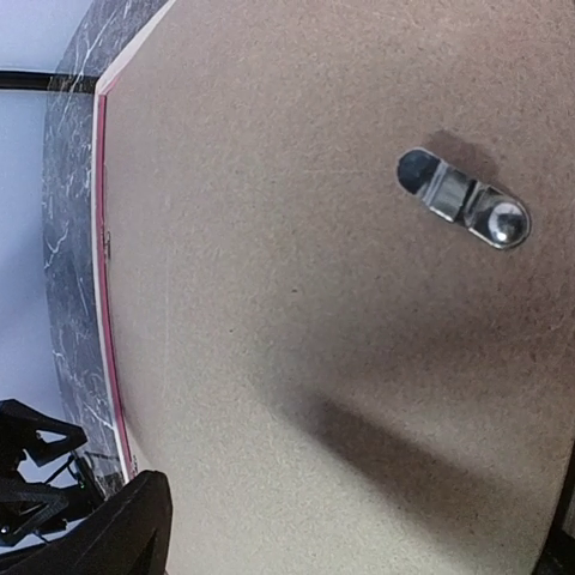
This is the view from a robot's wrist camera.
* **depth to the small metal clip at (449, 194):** 78 mm
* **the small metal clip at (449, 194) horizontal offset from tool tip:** Right by 26 mm
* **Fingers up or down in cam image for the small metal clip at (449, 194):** Up
